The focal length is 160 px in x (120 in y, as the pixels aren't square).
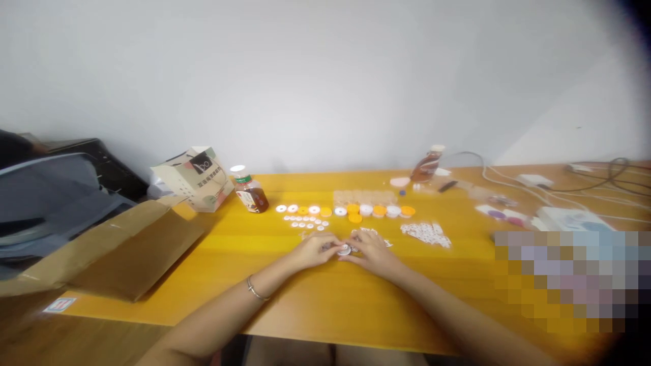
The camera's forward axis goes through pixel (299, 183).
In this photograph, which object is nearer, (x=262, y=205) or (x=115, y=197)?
(x=262, y=205)

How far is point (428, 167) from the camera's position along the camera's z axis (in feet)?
1.72

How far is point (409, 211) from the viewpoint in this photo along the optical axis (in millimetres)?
432

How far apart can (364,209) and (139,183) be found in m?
2.07

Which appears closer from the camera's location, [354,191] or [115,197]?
[354,191]

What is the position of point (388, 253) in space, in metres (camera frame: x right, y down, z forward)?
(0.168, 0.174, 0.301)

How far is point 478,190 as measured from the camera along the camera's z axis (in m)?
0.50

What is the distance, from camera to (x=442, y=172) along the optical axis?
61.1cm

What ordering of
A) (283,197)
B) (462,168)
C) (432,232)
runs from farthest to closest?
(462,168) > (283,197) > (432,232)

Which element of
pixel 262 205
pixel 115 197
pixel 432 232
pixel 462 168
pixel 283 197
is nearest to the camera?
pixel 432 232

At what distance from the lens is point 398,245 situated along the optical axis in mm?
361

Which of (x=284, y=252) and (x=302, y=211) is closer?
(x=284, y=252)

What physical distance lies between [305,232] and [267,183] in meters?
0.33

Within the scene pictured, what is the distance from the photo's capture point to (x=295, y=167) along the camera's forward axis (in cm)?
134.1

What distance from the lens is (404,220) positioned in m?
0.42

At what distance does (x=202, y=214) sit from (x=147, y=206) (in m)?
0.20

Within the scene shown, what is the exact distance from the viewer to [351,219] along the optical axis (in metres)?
0.44

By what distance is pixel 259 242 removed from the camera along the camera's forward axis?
0.41 meters

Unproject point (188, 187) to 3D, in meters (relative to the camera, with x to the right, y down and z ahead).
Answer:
(-0.311, 0.016, 0.452)

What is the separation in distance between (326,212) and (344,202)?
75 millimetres

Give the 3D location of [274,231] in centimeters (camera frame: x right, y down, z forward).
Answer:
(-6.6, 17.2, 43.8)

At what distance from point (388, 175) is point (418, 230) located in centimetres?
30.2

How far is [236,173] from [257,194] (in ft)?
0.36
